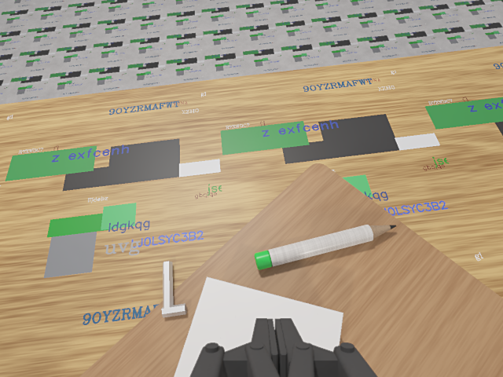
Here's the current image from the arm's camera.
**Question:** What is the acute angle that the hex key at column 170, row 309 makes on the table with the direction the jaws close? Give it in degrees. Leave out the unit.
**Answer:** 82

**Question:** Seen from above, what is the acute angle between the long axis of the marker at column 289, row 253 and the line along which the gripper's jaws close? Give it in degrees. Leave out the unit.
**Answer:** 14

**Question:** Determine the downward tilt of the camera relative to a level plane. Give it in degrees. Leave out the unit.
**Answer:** 61

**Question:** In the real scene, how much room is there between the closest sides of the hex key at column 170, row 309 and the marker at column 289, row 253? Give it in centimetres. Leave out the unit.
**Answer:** 5.7

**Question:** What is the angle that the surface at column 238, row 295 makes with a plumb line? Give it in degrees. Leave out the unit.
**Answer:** 90

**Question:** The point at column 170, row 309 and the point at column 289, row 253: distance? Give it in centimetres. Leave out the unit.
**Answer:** 9.4

